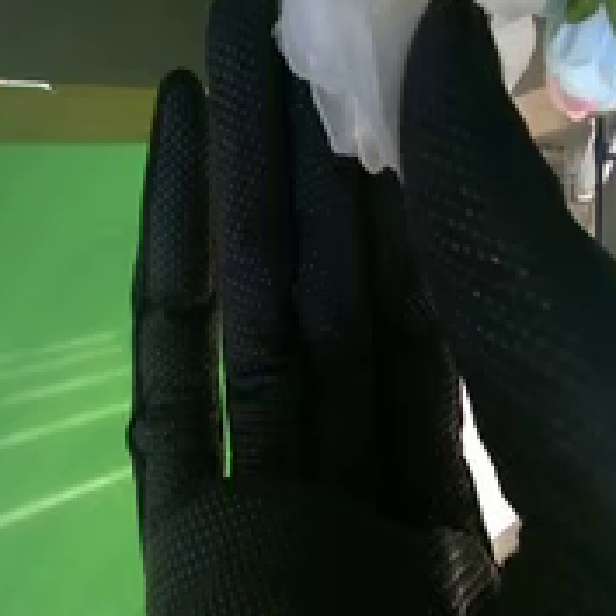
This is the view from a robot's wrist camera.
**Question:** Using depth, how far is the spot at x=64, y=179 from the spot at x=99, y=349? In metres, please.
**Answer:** 0.284

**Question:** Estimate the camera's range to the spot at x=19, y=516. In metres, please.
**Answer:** 1.078

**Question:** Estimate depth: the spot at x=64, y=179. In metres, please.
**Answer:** 1.097

